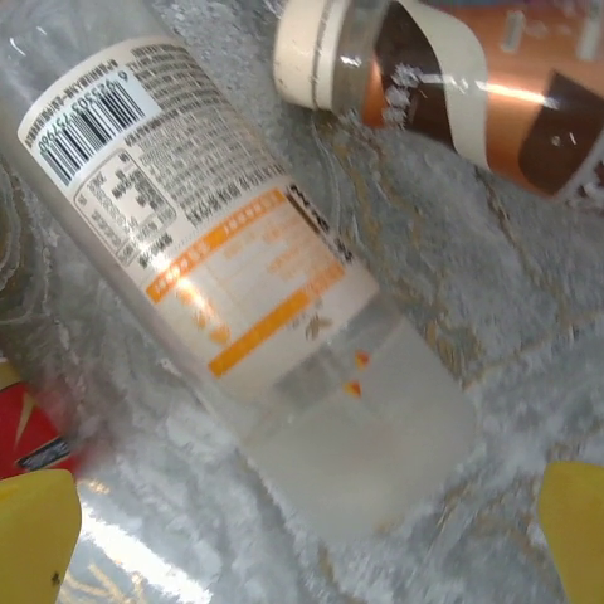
1. To center the brown-labelled bottle @ 537,91 on the gripper's axis, what sideways and vertical motion is required? (in cm) Round it.
right 6; up 7
2. Say the depth of the brown-labelled bottle @ 537,91. (in cm) Round it.
12
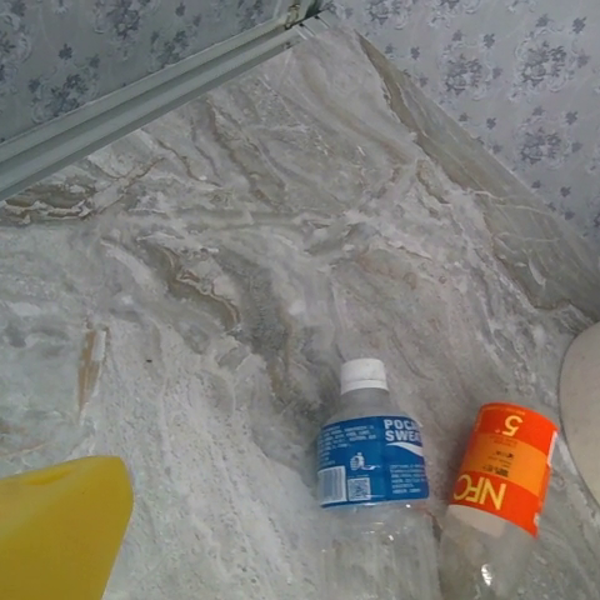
3. To center the blue-labelled bottle @ 380,549 on the gripper's axis, what sideways and vertical motion is required? (in cm) Round it.
right 1; down 21
4. Say the depth of the blue-labelled bottle @ 380,549. (in cm) Round it.
31
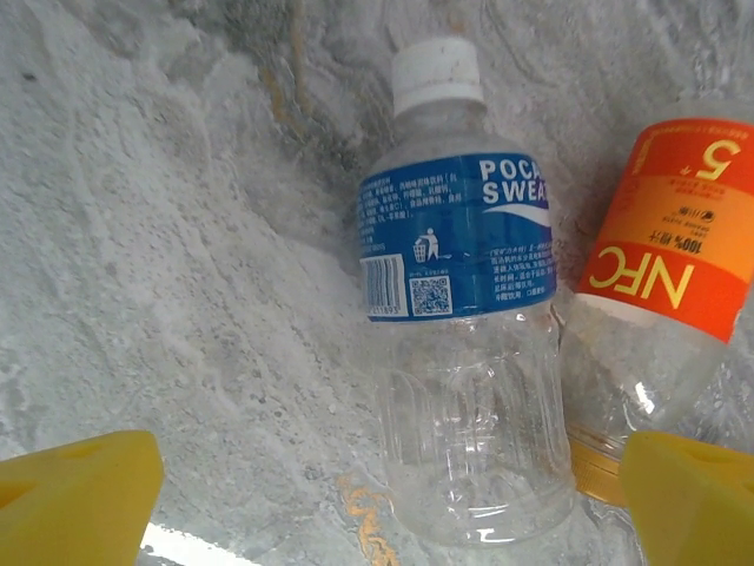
5. To center the orange-label bottle @ 672,256 on the gripper's axis, what sideways and vertical motion is required? (in cm) Round it.
right 10; up 1
6. Say the depth of the orange-label bottle @ 672,256. (in cm) Round it.
17
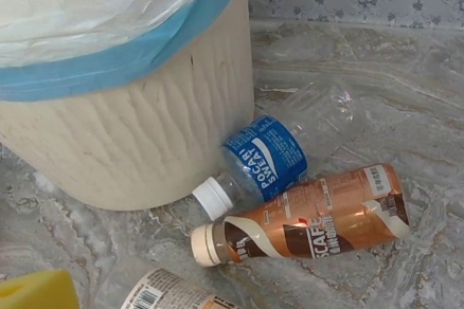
7. Say the depth of the blue-labelled bottle @ 267,157. (in cm) Round it.
32
